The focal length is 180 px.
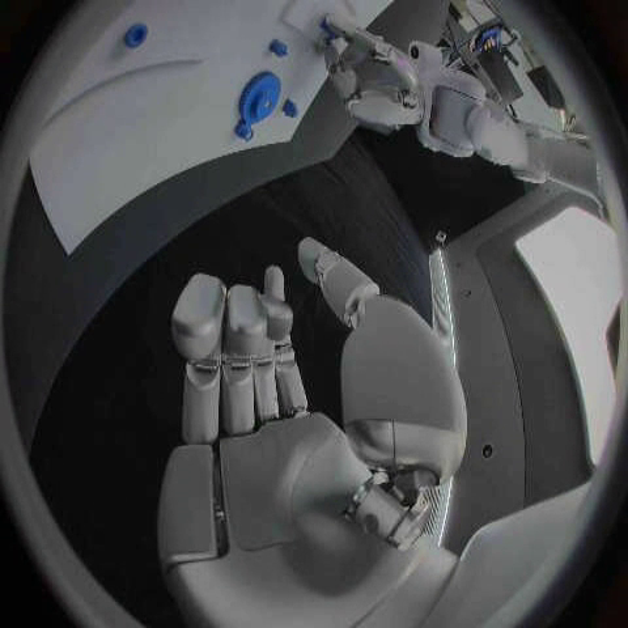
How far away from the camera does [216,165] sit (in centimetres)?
22.0

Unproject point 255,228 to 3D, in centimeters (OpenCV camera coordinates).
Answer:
(-20.8, -26.8, 64.2)

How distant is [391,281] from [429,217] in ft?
6.042

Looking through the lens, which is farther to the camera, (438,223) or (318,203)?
(438,223)

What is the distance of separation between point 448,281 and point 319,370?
92.37 inches

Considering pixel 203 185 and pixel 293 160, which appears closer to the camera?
pixel 203 185

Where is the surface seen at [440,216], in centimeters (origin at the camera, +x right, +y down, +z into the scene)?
(202.7, -120.2, 211.7)

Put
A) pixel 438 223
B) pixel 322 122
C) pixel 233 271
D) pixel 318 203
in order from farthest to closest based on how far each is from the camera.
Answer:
1. pixel 438 223
2. pixel 318 203
3. pixel 233 271
4. pixel 322 122

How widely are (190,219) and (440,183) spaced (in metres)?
2.944

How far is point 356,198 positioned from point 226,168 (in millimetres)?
1295

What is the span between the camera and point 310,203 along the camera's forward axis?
2.940 feet

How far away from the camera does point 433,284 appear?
85.10 inches

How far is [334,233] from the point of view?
95.3cm

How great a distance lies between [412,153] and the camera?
5.832ft

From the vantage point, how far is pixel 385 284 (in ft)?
3.929

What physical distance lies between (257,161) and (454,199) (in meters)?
2.936

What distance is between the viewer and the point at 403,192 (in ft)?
7.153

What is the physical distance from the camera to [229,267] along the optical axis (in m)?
0.541

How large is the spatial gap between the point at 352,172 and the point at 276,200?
1083 millimetres

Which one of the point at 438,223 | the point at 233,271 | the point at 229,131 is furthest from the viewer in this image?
the point at 438,223

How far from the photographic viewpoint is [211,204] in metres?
0.289

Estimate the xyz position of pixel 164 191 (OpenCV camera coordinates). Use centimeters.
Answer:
(-19.2, -13.0, 16.5)

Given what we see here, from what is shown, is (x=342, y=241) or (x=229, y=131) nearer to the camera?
(x=229, y=131)
